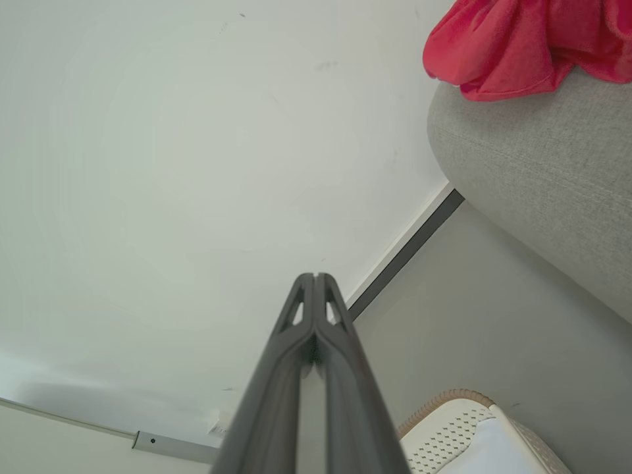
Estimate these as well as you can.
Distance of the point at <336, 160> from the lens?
Depth: 0.697 m.
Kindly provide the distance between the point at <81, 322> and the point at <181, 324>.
Close to 0.250 m.
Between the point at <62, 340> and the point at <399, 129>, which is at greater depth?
The point at <62, 340> sits farther back.
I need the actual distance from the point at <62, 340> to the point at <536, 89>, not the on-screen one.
Best guess: 1.098 m.
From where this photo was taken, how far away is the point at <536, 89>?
Somewhere near 0.224 m.
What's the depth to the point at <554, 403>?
It's about 0.421 m away.
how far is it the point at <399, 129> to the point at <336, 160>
roughly 0.145 m
